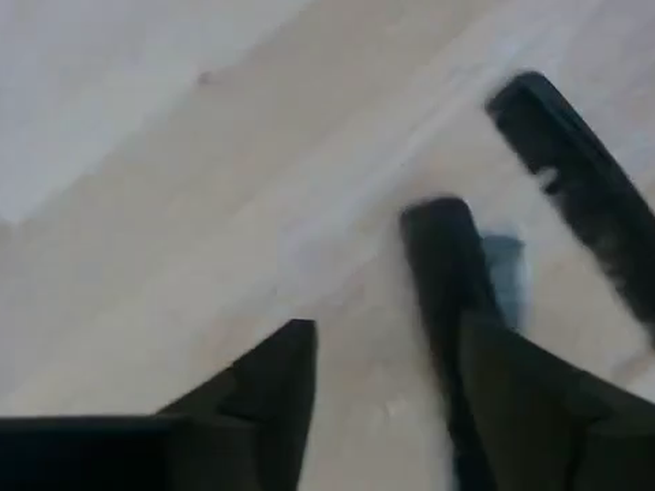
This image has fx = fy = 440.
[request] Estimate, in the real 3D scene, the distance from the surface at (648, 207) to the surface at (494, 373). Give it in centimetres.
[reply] approx 13.6 centimetres
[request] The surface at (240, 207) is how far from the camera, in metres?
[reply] Maybe 0.171 metres.
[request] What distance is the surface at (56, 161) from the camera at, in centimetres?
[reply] Its depth is about 17.2 centimetres.
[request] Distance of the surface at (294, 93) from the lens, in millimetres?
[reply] Approximately 174 millimetres.
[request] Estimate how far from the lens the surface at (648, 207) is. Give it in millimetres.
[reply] Approximately 170 millimetres.
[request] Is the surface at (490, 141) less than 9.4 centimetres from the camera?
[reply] No.
